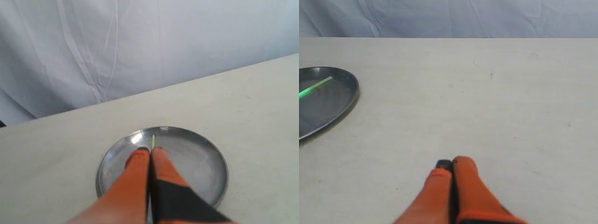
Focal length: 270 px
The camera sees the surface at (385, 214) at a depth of 307 mm.
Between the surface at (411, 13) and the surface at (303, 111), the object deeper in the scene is the surface at (411, 13).
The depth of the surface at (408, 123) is 433 mm.
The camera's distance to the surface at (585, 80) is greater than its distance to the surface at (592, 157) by 147 mm.
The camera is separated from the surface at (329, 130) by 434 mm.
